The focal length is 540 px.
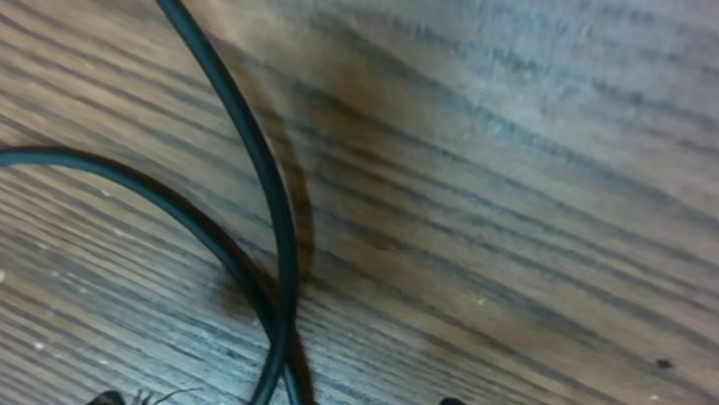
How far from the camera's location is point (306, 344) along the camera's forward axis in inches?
4.67

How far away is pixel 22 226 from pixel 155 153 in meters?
0.038

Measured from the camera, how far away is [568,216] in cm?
11.3

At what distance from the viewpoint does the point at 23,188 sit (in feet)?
0.380

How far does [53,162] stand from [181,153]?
31 mm

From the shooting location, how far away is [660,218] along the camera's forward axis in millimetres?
113

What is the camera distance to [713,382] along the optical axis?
117mm

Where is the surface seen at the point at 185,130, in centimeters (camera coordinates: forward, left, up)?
(11.3, 3.8, 1.6)

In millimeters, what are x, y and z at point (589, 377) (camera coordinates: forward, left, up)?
(118, -48, -37)

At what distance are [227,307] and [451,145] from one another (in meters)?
0.060

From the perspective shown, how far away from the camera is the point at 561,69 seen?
11.0 centimetres

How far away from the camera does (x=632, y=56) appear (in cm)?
10.9

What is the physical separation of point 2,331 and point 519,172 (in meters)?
0.126

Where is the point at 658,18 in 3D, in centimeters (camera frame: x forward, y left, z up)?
(10.8, -5.5, 3.4)

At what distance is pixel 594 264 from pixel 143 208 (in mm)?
97

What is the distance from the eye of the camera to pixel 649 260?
11.4 cm

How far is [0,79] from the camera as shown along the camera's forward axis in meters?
0.113
